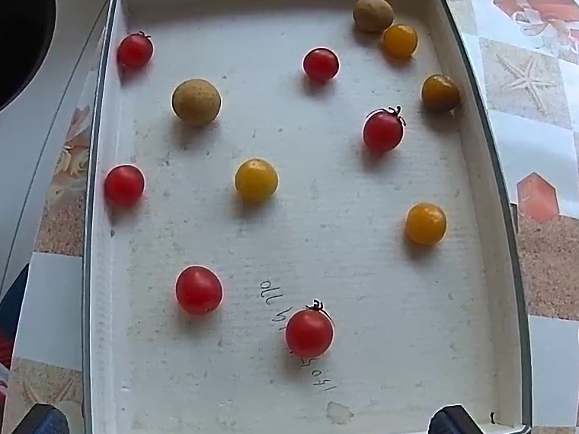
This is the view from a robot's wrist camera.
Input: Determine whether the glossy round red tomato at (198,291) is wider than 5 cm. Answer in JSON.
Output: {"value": false}
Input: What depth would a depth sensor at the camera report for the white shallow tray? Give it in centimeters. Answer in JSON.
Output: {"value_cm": 22.9}
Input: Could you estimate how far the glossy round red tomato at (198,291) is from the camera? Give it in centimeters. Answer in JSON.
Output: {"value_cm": 22.1}
